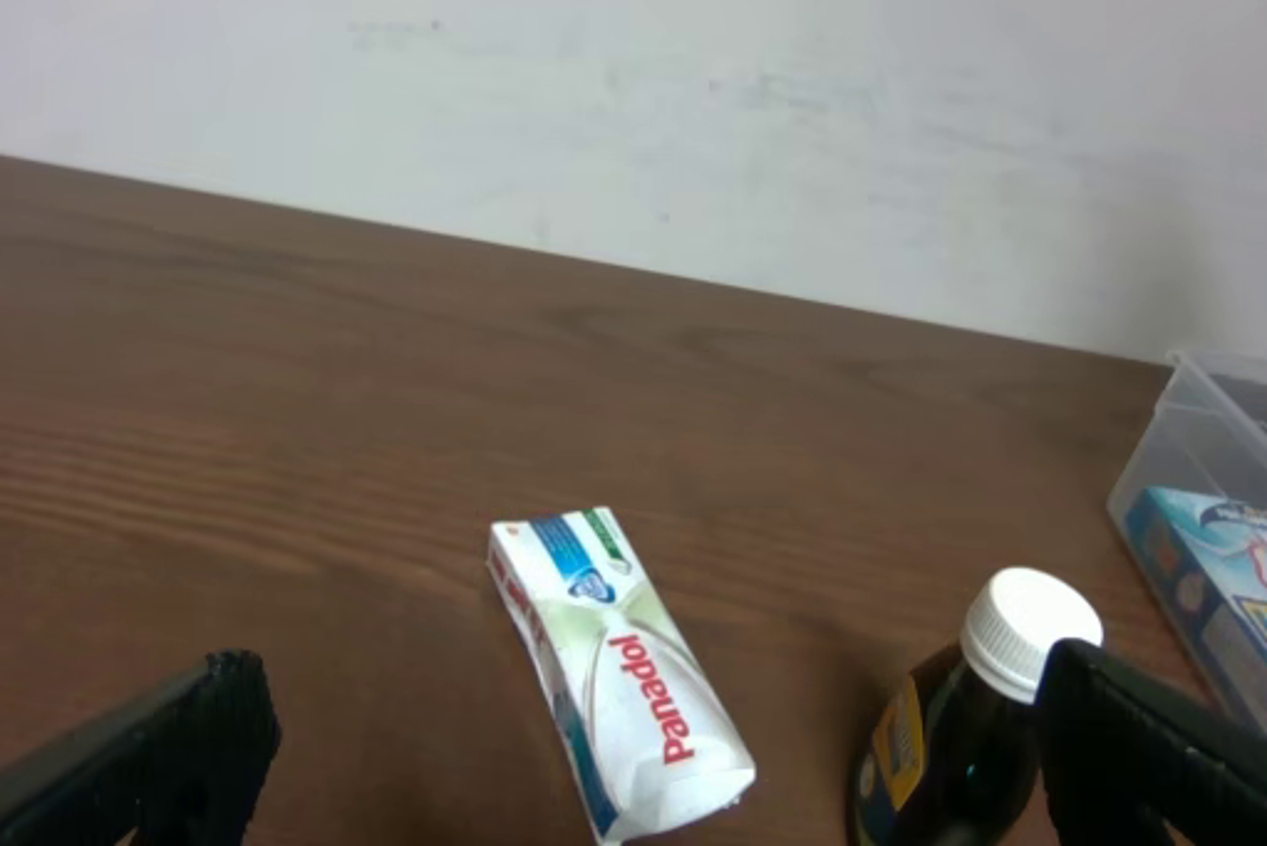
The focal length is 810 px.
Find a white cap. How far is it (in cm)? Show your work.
Location: (1030, 611)
Edge pixels: (980, 676), (1070, 586)
Span in the image = √((1070 − 980)² + (676 − 586)²) = 127 px
Physical span ≈ 3.5 cm
Distance = focal length × physical span ÷ span in the image = 810 × 3.5 ÷ 127 = 22.3 cm
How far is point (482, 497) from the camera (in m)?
0.37
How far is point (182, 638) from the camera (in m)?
0.28
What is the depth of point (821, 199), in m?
0.58
